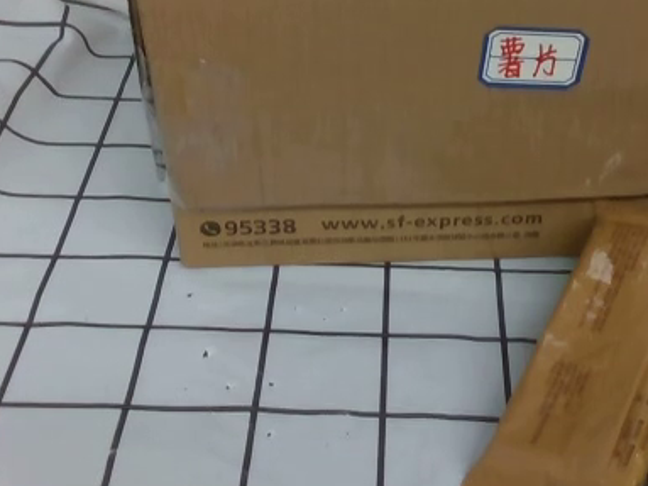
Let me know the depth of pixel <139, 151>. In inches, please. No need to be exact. The distance from the camera to pixel <139, 151> is 21 in.
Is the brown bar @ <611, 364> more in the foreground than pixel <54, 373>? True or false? True
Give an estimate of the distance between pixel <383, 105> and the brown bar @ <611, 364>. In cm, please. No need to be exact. The segment joining pixel <383, 105> and the brown bar @ <611, 364> has a length of 13 cm.
